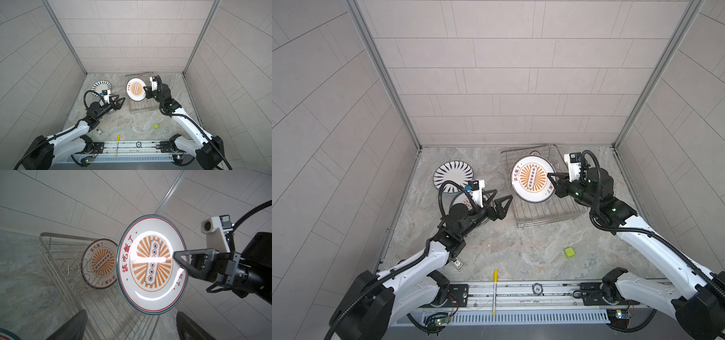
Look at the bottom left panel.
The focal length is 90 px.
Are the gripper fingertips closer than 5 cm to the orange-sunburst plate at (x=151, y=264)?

no

